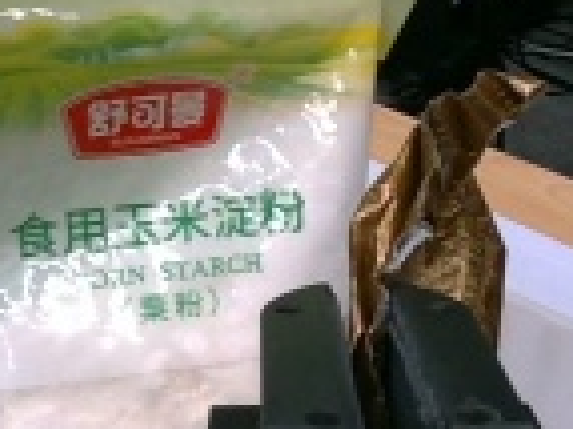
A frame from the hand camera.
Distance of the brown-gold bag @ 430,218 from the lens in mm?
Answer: 123 mm.
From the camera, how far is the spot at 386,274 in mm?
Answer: 117 mm.
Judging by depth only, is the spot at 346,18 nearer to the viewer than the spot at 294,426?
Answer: Nope.
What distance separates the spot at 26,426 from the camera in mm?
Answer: 209 mm.
